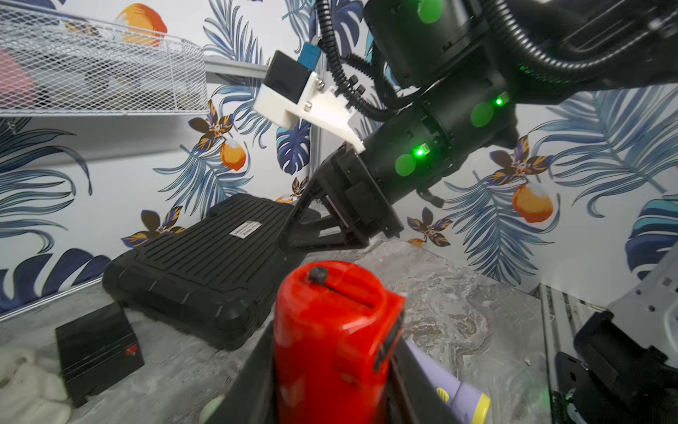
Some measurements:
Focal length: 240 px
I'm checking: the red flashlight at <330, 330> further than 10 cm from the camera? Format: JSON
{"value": false}
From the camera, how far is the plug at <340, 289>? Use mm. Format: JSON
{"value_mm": 72}
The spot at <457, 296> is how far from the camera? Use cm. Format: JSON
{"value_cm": 51.2}
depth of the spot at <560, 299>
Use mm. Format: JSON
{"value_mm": 532}
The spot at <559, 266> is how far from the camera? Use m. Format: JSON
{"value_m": 0.548}
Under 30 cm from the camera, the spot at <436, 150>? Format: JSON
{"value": true}
